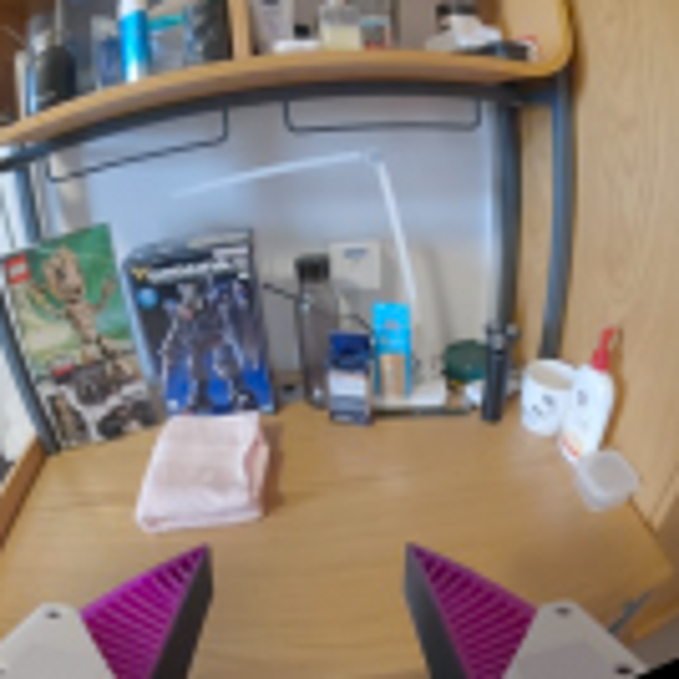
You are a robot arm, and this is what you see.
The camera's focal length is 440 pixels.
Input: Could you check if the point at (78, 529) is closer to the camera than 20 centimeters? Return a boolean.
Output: False
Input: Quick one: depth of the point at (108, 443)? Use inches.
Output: 27.5 inches.
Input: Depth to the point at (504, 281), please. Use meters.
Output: 0.844 meters.
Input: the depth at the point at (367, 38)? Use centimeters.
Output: 54.2 centimeters.
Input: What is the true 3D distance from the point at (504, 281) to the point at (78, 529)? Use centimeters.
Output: 86.7 centimeters.
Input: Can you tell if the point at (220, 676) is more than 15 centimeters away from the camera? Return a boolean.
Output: True
